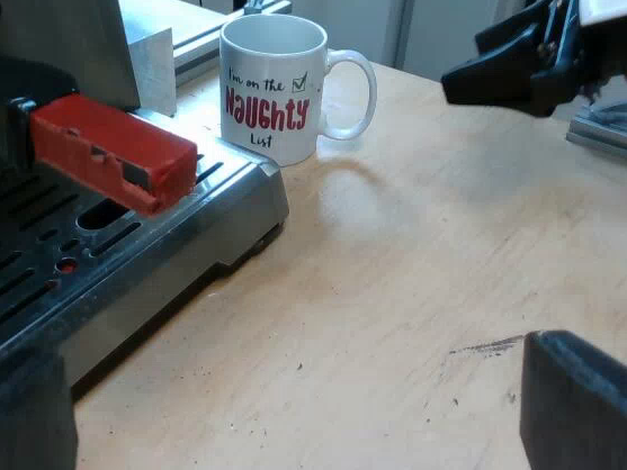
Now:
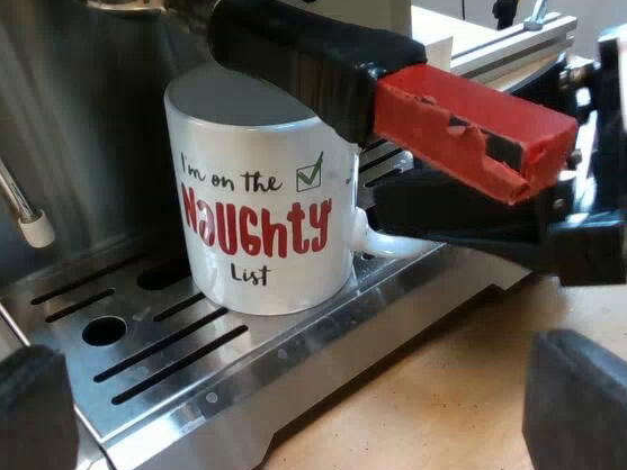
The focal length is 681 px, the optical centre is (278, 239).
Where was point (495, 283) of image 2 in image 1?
[220, 261]
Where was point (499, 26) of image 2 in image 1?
[233, 5]
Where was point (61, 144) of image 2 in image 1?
out of view
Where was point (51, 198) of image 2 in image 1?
out of view
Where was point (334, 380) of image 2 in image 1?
[73, 376]
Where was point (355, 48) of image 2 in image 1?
[8, 83]
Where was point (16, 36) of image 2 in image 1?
out of view
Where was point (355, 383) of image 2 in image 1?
[99, 374]
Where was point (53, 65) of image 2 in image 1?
out of view
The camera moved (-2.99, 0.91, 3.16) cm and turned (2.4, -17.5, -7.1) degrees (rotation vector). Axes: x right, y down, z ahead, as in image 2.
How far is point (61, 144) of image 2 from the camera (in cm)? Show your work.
Same point in image 1: out of view, so can't triangulate
Depth ~ 31.6 cm
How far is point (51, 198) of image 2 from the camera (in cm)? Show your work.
Same point in image 1: out of view, so can't triangulate
Depth ~ 32.5 cm
